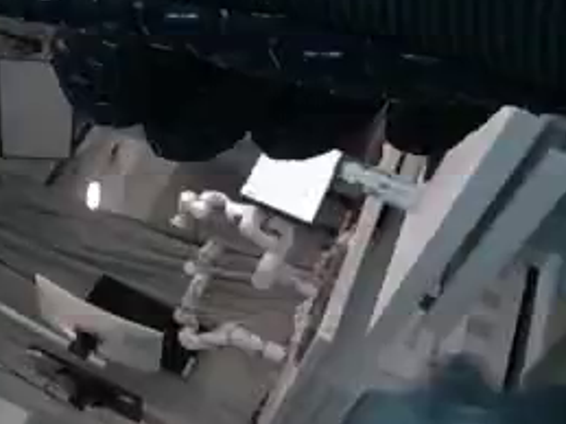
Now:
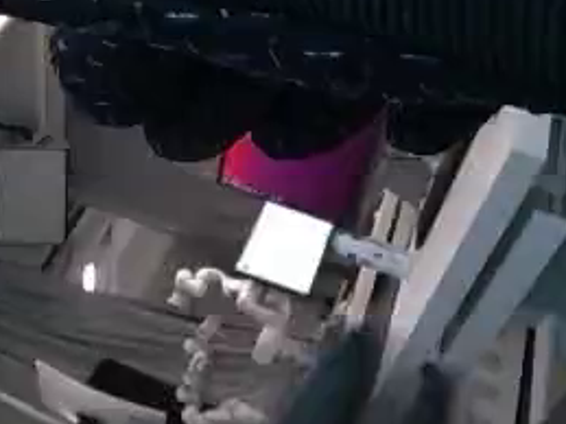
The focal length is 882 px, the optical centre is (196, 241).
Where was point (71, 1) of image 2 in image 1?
on the gripper
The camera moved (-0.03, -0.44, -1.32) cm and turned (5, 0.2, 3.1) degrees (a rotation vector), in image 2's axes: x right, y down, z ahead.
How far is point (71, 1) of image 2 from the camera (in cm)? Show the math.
Match in image 1: it moves with the camera, so can't triangulate
Depth ≈ 9.1 cm
